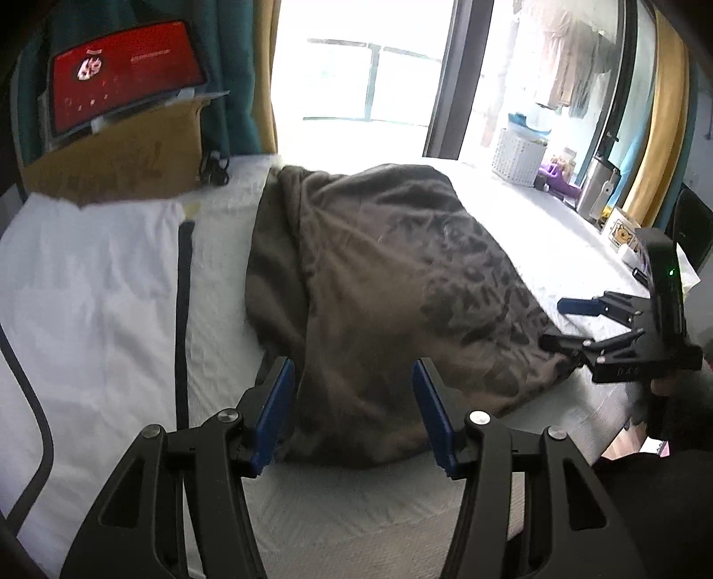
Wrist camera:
Input: The point at (209, 180) vs the point at (308, 461): how much deeper into the scene is the first?
A) 11 cm B) 20 cm
Output: B)
Input: Any idea how far the point at (187, 397) is from the point at (380, 360)?
A) 5 cm B) 12 cm C) 19 cm D) 8 cm
Output: B)
Input: Give me the range from the camera to the point at (558, 432).
A) 3 cm B) 6 cm C) 13 cm
Output: B)
Input: How much farther away does the point at (232, 153) sit than the point at (187, 397)?
A) 6 cm B) 13 cm C) 27 cm
Output: C)
Input: which one is more distant the point at (380, 360) or the point at (537, 159)
A) the point at (537, 159) B) the point at (380, 360)
Output: A)
Input: Could you tell me how far apart the point at (537, 159) and the point at (209, 180) really are?
A) 204 cm B) 66 cm C) 359 cm D) 116 cm
Output: B)
